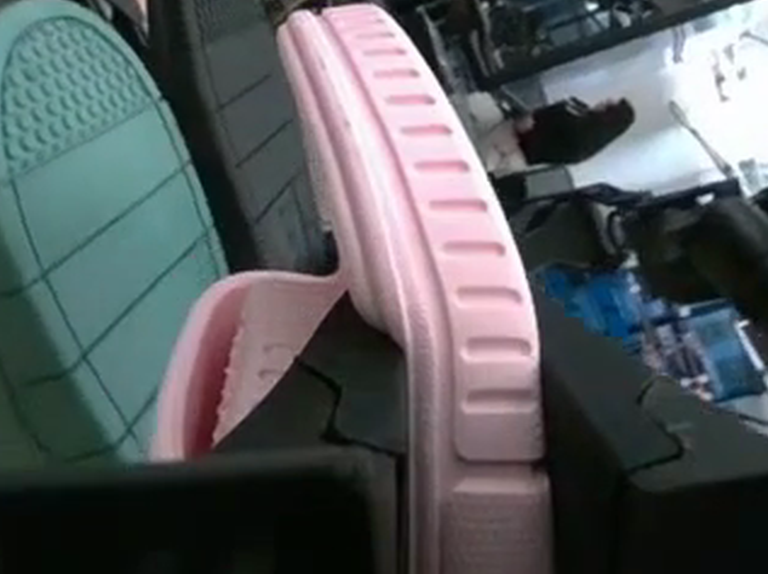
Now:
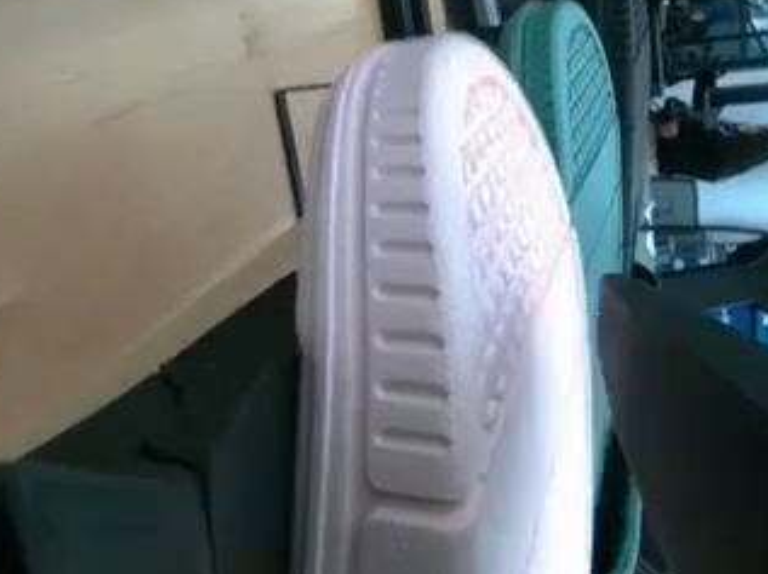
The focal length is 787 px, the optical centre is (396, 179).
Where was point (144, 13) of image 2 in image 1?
out of view
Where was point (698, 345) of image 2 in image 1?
on the gripper
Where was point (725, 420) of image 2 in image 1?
on the gripper
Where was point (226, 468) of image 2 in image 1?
on the gripper
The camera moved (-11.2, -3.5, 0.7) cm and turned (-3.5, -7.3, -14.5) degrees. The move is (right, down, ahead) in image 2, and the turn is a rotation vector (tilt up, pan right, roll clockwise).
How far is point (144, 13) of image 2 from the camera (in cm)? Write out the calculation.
Match in image 1: out of view, so can't triangulate
Depth by eye: about 35.5 cm
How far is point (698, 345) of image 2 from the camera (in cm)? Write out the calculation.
Match in image 1: it moves with the camera, so can't triangulate
Depth by eye: about 8.2 cm
